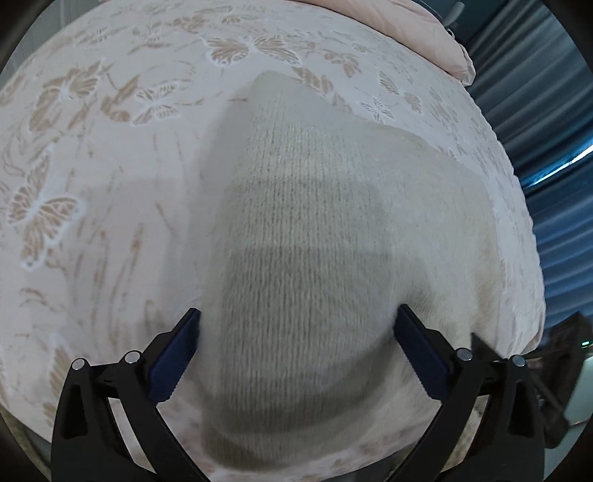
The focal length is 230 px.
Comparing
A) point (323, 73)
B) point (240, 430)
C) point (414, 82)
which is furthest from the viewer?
point (414, 82)

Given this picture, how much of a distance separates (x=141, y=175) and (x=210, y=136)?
6.4 cm

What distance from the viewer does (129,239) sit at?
4.72 inches

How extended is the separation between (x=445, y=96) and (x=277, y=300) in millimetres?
830

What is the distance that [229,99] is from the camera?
0.185m

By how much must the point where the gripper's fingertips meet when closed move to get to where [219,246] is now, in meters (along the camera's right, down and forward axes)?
(-0.047, -0.032, 0.004)

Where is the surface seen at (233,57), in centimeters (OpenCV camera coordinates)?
(-8.0, -23.4, 21.2)

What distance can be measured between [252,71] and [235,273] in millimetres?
245

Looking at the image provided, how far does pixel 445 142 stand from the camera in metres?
0.339

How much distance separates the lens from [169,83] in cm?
16.8

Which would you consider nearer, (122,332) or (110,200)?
(122,332)

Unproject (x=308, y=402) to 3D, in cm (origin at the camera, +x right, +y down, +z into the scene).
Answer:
(0.6, 7.6, 8.9)

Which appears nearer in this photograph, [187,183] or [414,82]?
[187,183]

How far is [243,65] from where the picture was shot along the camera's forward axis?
0.693 ft

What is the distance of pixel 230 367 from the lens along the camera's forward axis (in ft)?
0.283

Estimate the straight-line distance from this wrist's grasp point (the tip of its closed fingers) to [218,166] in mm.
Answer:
112

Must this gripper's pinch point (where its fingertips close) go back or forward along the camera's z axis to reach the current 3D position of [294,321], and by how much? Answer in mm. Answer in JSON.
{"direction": "back", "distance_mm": 38}

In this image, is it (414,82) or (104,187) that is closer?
(104,187)

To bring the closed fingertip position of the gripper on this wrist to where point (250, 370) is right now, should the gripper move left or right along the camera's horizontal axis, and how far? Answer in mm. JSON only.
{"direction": "left", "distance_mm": 19}

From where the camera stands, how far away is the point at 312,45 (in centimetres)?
29.3

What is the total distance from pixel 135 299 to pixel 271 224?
97 millimetres

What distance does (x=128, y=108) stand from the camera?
145 mm

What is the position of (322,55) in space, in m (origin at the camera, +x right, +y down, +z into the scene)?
(0.044, -0.312, 0.287)

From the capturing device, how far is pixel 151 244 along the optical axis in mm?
125

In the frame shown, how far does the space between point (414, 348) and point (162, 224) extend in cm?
16.1

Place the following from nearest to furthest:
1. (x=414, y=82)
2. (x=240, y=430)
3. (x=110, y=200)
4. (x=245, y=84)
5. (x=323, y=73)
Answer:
(x=240, y=430) < (x=110, y=200) < (x=245, y=84) < (x=323, y=73) < (x=414, y=82)

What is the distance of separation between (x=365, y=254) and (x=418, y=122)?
0.343m
